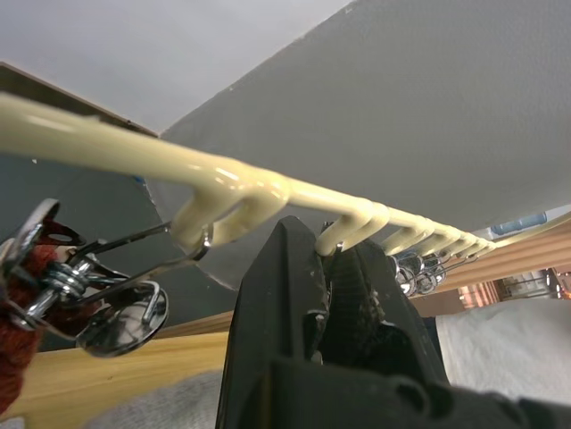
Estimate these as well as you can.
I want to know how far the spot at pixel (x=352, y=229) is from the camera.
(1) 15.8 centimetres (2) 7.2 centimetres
2

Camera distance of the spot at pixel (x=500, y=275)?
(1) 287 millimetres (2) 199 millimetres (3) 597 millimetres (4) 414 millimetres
4

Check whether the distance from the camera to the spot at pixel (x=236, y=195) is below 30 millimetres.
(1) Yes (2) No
2

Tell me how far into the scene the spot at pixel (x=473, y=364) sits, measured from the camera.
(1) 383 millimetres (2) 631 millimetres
2

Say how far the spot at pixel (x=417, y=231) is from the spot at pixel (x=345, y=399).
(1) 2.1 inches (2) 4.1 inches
1

